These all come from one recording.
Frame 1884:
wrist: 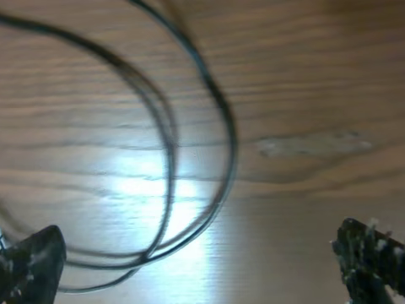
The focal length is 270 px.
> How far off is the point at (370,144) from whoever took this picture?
20.3 centimetres
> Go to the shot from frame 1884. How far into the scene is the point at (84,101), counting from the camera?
18.9 centimetres
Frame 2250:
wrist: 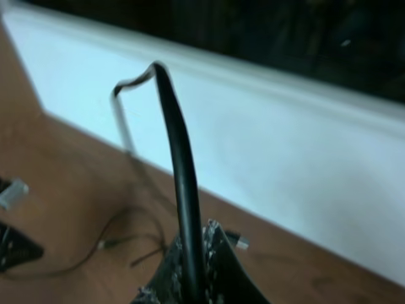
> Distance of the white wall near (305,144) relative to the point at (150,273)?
44.0 centimetres
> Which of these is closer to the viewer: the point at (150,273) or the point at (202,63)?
The point at (202,63)
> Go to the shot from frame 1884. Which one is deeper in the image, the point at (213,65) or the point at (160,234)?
The point at (160,234)
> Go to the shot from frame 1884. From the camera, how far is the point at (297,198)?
22.1 centimetres
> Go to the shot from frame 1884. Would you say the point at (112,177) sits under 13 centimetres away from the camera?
No
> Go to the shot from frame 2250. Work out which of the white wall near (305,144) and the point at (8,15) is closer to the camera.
The white wall near (305,144)
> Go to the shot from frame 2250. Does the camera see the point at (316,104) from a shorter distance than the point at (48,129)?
Yes
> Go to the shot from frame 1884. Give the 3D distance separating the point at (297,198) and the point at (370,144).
6.6 centimetres
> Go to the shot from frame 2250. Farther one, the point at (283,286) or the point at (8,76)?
The point at (8,76)
